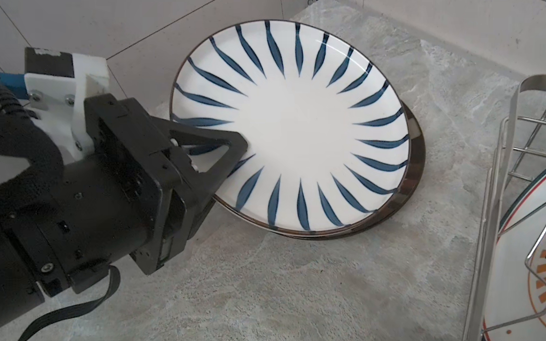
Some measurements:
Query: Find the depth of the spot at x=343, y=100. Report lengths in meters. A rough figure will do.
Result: approximately 0.32 meters
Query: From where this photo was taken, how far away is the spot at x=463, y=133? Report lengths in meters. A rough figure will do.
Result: approximately 0.37 meters
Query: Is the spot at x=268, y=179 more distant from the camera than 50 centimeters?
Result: no
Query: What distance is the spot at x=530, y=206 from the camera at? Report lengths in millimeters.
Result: approximately 238 millimeters
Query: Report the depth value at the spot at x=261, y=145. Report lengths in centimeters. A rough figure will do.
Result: approximately 29 centimeters
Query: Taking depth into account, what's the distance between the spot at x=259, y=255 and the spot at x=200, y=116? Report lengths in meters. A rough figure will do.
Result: approximately 0.13 meters
